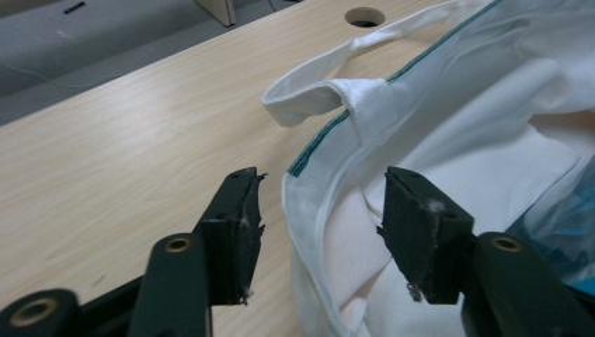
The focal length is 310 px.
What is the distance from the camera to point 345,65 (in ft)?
1.08

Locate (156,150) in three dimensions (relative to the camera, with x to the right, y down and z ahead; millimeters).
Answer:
(-127, -16, 274)

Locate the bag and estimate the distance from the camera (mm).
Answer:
[455,127], 240 mm

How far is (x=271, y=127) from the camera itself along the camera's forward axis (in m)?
0.28

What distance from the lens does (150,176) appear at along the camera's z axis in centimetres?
25.8

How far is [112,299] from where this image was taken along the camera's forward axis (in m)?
0.06

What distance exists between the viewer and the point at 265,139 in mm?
275

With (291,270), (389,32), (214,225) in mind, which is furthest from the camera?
(389,32)

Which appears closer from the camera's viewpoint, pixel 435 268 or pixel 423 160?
pixel 435 268

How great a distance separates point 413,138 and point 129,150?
0.25 metres

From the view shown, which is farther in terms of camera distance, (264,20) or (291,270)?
(264,20)

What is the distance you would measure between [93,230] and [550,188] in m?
0.34

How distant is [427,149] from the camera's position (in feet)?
0.80

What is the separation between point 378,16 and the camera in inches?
15.23

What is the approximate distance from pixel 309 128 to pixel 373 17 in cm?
20.9

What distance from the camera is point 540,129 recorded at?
26.0 cm

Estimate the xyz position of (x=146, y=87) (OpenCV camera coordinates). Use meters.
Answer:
(-0.162, -0.087, 0.325)
